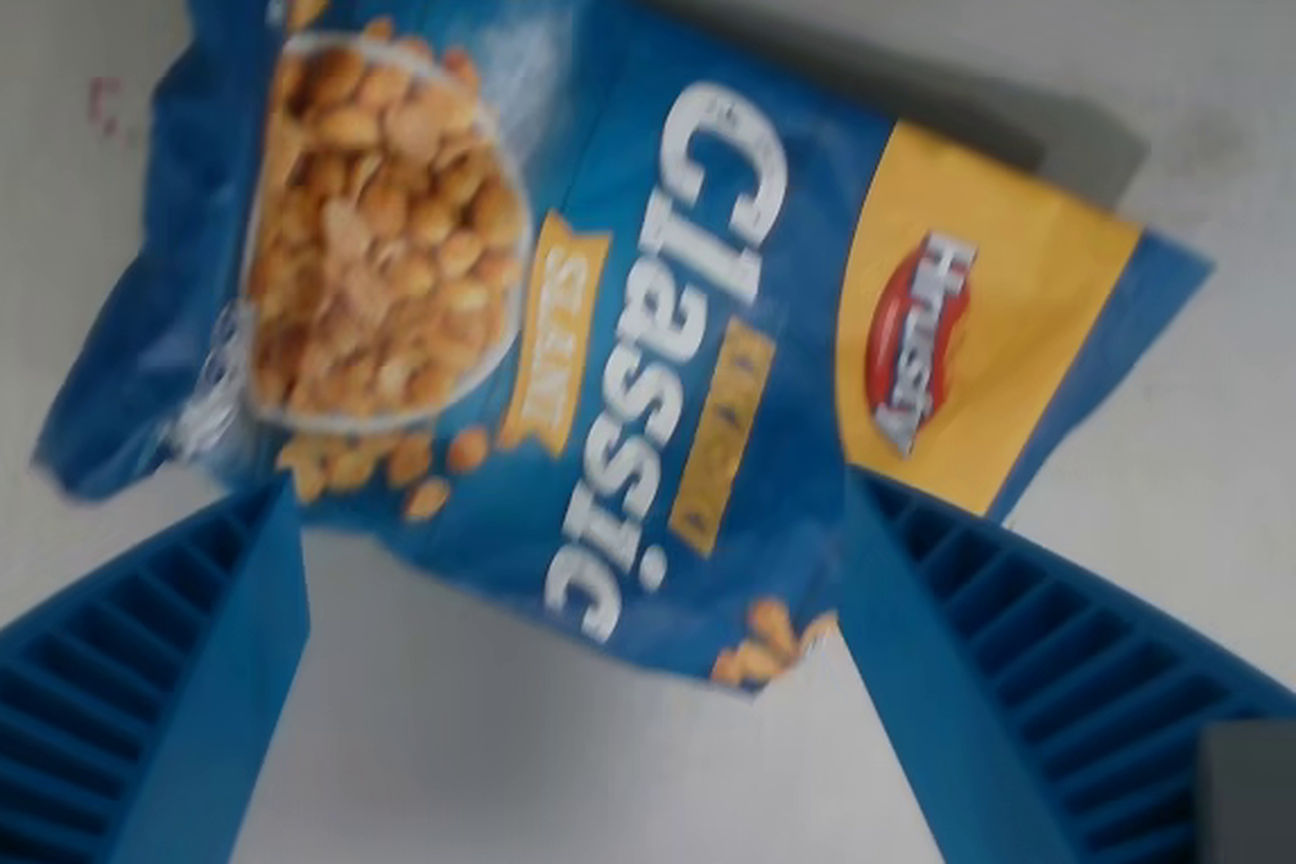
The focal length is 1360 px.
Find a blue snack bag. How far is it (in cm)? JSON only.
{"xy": [564, 292], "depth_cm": 30.6}
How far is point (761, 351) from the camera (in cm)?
30.6
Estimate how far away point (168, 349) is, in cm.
28.1
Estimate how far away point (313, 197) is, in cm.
30.4
